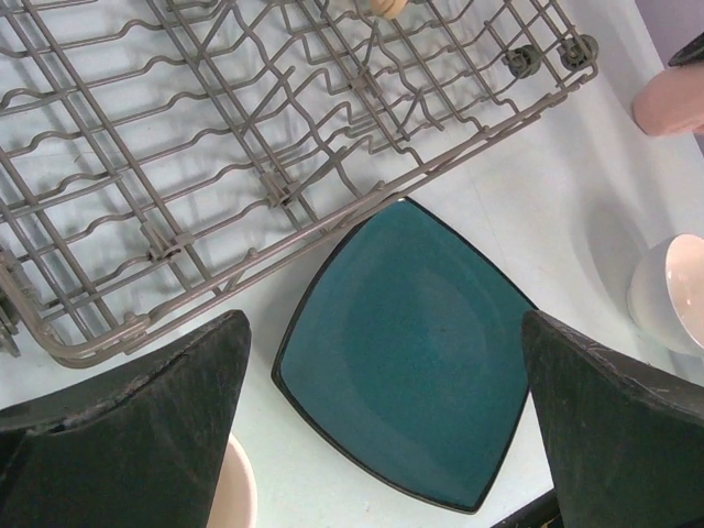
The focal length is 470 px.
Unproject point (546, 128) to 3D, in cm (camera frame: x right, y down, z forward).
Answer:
(20.9, -14.6, 49.1)

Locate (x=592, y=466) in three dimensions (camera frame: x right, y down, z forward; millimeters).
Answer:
(50, 43, 95)

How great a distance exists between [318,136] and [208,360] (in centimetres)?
27.1

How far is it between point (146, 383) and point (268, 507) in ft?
0.74

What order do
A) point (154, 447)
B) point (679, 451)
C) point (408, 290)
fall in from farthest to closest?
point (408, 290)
point (154, 447)
point (679, 451)

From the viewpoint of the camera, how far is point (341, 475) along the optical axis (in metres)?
0.30

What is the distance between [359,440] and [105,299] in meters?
0.17

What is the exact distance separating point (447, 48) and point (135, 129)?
0.30 metres

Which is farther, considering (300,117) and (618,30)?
(618,30)

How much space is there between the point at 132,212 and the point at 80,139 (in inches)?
2.17

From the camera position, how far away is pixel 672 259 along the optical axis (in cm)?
44.9

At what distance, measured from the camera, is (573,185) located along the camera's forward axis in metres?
0.48

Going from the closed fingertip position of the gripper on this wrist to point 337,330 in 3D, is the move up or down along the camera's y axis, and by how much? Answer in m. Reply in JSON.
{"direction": "down", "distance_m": 0.026}

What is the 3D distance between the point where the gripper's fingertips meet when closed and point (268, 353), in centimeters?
17.5

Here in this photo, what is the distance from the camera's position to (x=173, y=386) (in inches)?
3.99

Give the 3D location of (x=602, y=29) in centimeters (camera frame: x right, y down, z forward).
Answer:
(33.2, -31.2, 59.9)

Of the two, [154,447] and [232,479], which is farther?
[232,479]

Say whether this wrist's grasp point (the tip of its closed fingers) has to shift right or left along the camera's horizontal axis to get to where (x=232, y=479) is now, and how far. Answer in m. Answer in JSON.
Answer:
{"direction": "left", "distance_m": 0.057}

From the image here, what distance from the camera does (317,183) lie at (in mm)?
357

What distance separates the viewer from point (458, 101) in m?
0.45

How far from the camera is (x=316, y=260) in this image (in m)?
0.34

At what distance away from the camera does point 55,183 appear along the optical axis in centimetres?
28.6

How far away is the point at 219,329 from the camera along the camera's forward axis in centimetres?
12.8

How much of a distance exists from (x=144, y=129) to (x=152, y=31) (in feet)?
0.26

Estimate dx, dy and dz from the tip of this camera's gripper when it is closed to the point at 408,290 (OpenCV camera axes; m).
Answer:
(0.033, 0.002, 0.197)

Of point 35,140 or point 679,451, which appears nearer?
point 679,451

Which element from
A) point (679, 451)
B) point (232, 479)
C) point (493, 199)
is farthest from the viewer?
point (493, 199)
